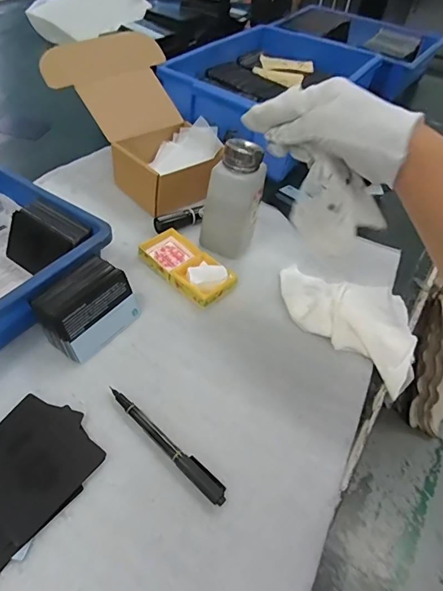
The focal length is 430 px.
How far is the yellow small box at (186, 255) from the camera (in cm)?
48.0
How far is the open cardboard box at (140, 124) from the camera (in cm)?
56.3
